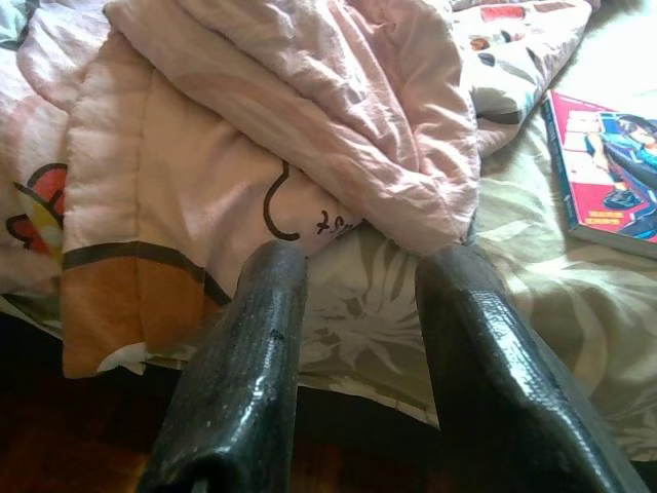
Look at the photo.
Point (109, 340) appears at a camera distance of 22.9 centimeters.
From where the picture was taken, point (105, 32) is about 31.4 centimeters away.
Of point (559, 151) and point (179, 84), the one in front from the camera's view is point (179, 84).
The distance between the camera and point (143, 157) comes out to 23.8 centimeters.
Along the camera's viewing axis, point (265, 59) is 22.4 centimeters out.
Point (109, 340) lies at a distance from point (321, 211) of about 13.8 centimeters.
